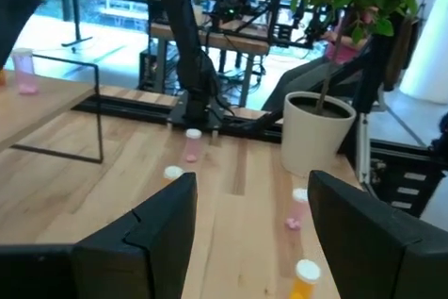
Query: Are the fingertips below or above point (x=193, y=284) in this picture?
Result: above
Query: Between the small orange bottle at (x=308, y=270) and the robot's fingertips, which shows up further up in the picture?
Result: the robot's fingertips
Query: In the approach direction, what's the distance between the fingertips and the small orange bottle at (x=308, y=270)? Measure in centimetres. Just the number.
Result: 16.2
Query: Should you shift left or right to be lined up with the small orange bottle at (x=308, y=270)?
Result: right
